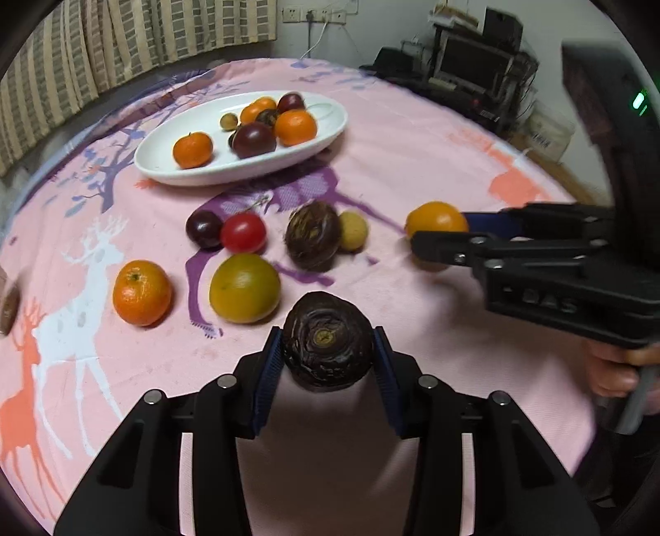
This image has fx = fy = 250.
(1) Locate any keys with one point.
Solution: I don't see the keys anywhere in the frame.
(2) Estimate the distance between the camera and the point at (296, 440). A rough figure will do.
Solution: about 4 inches
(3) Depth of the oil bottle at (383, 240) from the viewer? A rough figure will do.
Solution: I don't see any oil bottle in this image.
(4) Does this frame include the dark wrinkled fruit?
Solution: yes
